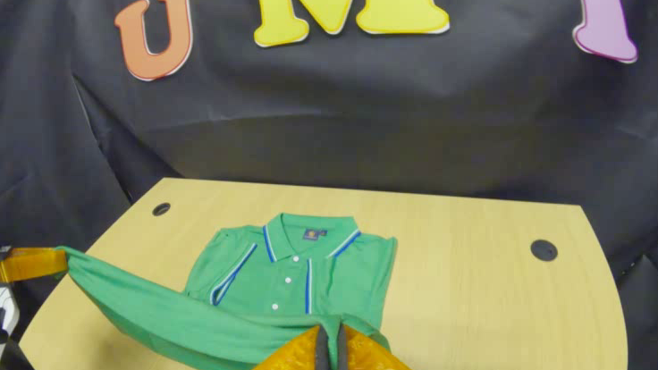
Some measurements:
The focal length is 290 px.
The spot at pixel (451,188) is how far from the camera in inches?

21.6 inches.

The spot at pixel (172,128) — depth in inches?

25.6 inches.

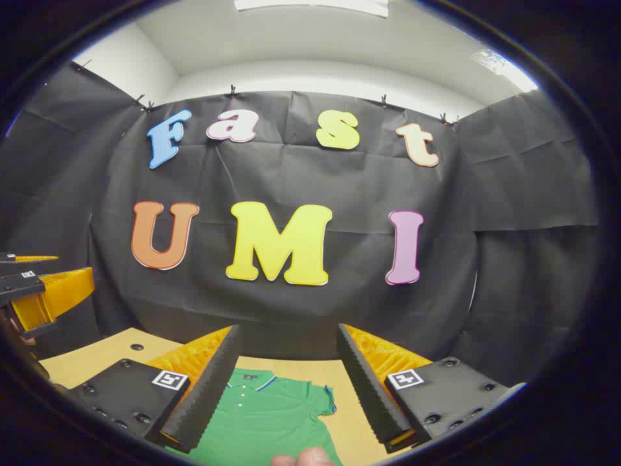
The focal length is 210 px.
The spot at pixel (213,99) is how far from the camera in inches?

30.9 inches.

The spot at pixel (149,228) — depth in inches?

24.5 inches.

